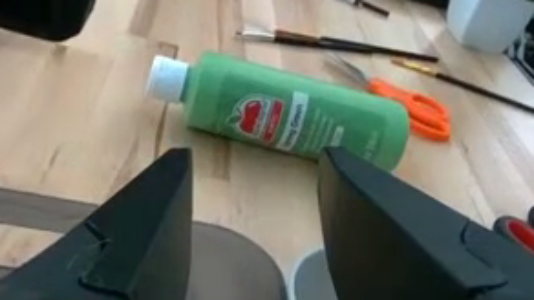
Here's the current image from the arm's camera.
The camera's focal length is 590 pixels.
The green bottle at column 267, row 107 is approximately 5 centimetres in width.
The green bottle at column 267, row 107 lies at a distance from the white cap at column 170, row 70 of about 6 centimetres.
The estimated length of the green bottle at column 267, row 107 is 16 centimetres.
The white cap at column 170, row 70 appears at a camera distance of 37 centimetres.
